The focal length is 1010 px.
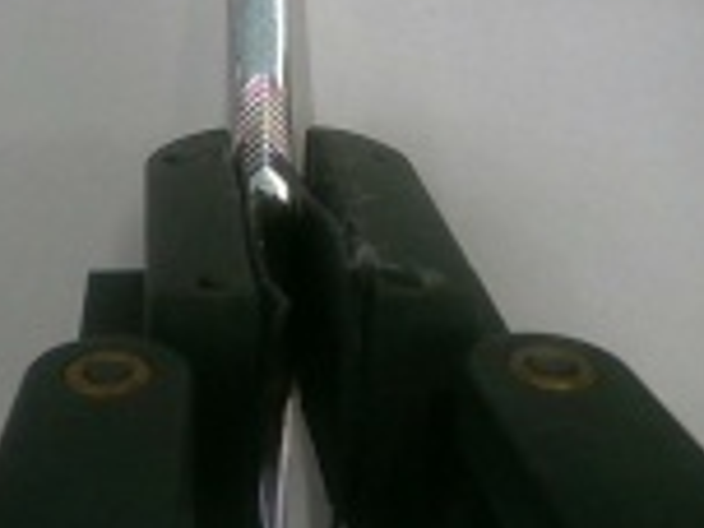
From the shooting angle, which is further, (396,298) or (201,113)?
(201,113)

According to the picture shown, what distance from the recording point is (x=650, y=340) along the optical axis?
0.374 ft

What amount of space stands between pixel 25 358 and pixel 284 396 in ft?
0.106

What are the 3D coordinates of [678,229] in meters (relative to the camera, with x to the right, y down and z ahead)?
(0.034, -0.004, 0.115)

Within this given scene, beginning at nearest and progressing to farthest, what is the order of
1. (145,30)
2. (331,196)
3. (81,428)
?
(81,428), (331,196), (145,30)

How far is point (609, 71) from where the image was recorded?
115 mm

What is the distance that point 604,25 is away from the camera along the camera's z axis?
11.6 cm

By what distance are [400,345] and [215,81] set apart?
0.047 metres

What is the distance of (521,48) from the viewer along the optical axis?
115 millimetres

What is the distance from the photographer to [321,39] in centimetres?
11.3

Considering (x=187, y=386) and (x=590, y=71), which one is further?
(x=590, y=71)

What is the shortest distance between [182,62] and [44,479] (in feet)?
0.207

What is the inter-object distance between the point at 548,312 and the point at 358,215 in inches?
1.37

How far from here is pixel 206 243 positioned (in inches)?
3.28

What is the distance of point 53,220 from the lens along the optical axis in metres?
0.109

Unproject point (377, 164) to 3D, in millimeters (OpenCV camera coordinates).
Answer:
(2, -9, 96)

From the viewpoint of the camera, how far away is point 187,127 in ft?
0.360

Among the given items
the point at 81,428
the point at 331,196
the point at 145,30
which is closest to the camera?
the point at 81,428

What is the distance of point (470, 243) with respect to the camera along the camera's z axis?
0.113 m

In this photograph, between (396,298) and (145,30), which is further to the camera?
(145,30)

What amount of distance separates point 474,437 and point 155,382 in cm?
2.2

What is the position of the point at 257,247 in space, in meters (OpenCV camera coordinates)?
(-0.009, -0.002, 0.093)

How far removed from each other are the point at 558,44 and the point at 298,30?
0.029 m
